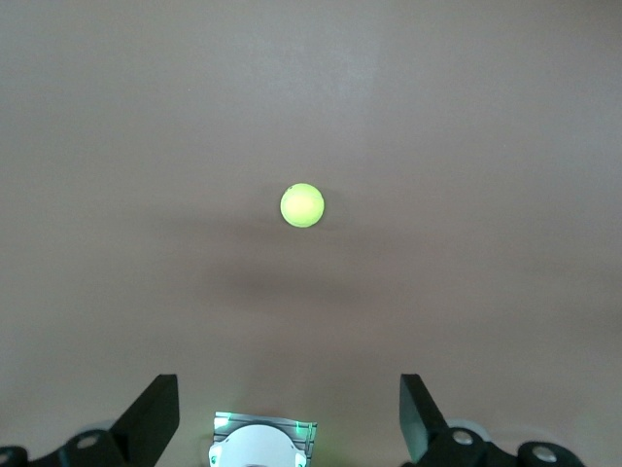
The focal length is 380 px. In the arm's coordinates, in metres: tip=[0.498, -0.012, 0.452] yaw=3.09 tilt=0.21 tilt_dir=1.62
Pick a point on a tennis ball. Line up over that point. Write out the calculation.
Tennis ball: pixel (301, 201)
Where the gripper would land: (300, 198)
Gap right in the image ~ 0.002 m
Gap up in the image ~ -0.006 m
Image right, in the arm's axes = (cos(yaw), sin(yaw)) = (cos(3.09), sin(3.09)) = (-0.999, 0.052)
Image up, in the arm's axes = (-sin(yaw), cos(yaw)) = (-0.052, -0.999)
Move = gap right * image right + gap up * image up = 0.002 * (-0.999, 0.052) + (-0.006) * (-0.052, -0.999) = (-0.002, 0.006) m
New position = tip + move = (0.498, -0.012) + (-0.002, 0.006) = (0.496, -0.006) m
Length of the move = sqrt((-0.002)**2 + 0.006**2) = 0.006 m
Lined up before moving (within 0.02 m)? 0.006 < 0.02, so yes
